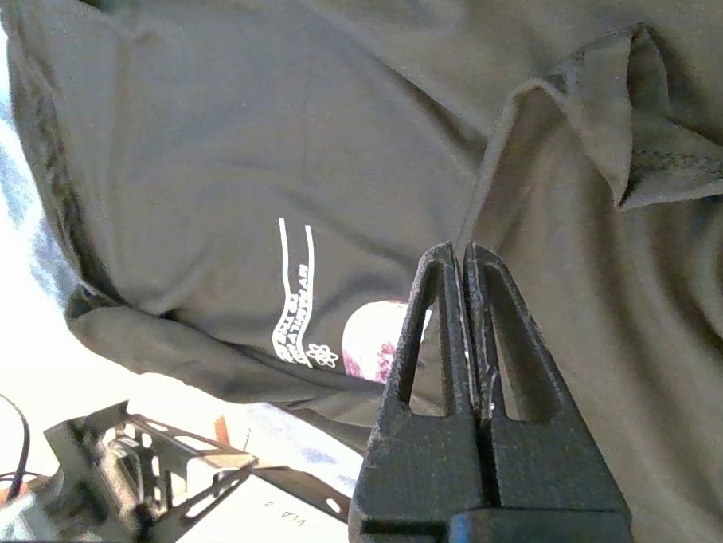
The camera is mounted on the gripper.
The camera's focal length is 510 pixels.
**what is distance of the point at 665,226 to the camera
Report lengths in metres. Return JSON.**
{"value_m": 0.150}

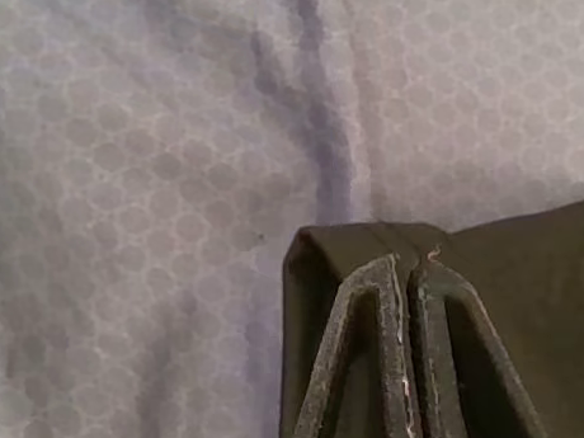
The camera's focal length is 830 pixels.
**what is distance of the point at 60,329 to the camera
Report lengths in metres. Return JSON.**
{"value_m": 0.165}

